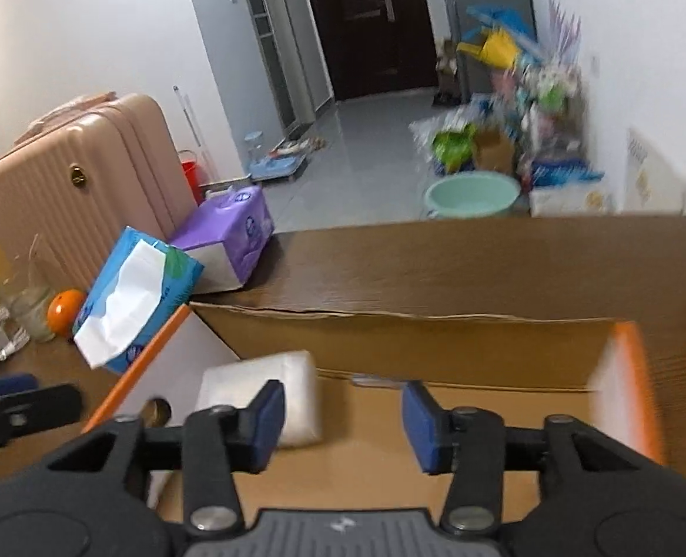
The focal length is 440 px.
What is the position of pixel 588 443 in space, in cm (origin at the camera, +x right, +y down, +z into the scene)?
(5.0, 3.4, 7.5)

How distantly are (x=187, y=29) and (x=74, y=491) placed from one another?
9.311 feet

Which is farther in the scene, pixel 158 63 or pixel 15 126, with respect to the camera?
pixel 15 126

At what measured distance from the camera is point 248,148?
9.423 feet

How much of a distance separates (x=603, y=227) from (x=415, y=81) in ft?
14.240

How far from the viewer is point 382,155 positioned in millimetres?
2990

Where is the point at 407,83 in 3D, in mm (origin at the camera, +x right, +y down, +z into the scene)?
(673, -2064, 4279)

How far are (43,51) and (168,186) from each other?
3230 millimetres

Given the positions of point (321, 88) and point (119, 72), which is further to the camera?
point (321, 88)

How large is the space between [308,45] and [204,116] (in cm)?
199.2

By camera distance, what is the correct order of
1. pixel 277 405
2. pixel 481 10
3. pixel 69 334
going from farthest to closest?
pixel 481 10
pixel 69 334
pixel 277 405

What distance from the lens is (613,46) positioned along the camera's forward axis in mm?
1090

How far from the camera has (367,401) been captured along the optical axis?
31.1cm

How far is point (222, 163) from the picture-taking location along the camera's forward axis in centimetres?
277.6

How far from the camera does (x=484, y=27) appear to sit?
7.100 ft

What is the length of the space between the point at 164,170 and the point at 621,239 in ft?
1.752

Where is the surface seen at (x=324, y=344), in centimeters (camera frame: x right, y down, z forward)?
(-1.4, 4.9, 32.3)

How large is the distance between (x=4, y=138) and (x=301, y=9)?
313.9 cm

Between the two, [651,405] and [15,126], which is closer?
[651,405]

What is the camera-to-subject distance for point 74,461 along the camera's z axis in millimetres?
69

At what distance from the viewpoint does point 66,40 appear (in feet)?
7.687

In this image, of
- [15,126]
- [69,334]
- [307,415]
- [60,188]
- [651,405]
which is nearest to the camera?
[651,405]

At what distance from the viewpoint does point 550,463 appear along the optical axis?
0.071 metres
